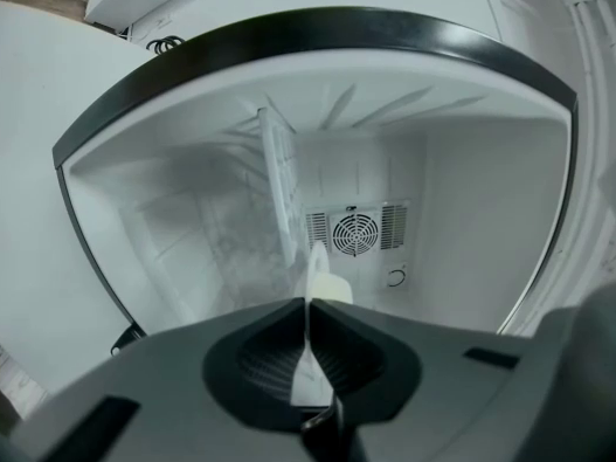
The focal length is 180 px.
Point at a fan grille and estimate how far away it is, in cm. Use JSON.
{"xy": [354, 229], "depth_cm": 29.4}
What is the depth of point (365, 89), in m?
0.07
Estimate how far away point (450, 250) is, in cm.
22.5
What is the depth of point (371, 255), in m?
0.32
